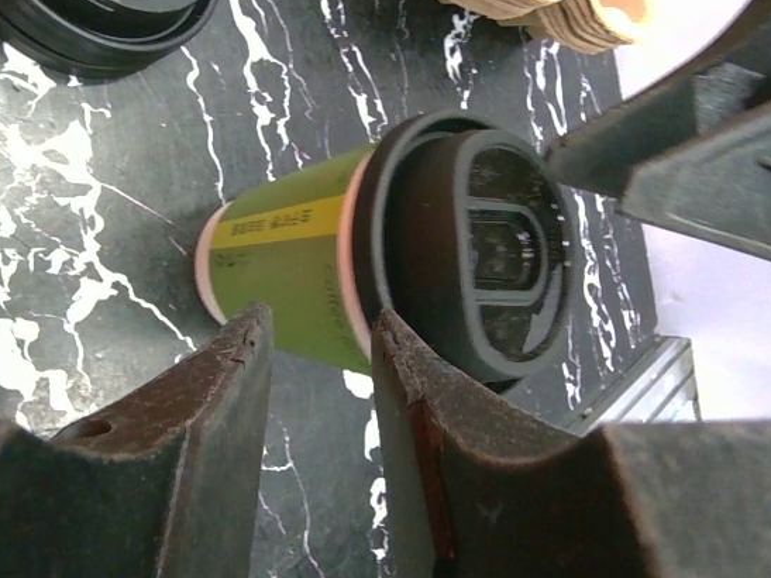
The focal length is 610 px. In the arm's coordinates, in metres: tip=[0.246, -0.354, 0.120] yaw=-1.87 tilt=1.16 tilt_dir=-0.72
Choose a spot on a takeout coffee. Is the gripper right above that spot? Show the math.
Takeout coffee: at (291, 262)
Spot straight below the gripper: (126, 316)
Offset right in the image ≈ 0.018 m
Offset up in the image ≈ 0.017 m
Image right, in the arm's axes = (cos(yaw), sin(yaw)) = (cos(-1.87), sin(-1.87)) = (-0.295, -0.956)
Image up, in the arm's axes = (-sin(yaw), cos(yaw)) = (0.956, -0.295)
Move = offset right × image right + offset up × image up = 0.018 × (-0.295, -0.956) + 0.017 × (0.956, -0.295) = (0.011, -0.022) m
Target = tip + move = (0.246, -0.354) + (0.011, -0.022) = (0.257, -0.376) m
Length of the move = √(0.011² + (-0.022)²) = 0.025 m
Lined up (within 0.02 m)? 0.025 ≥ 0.02, so no
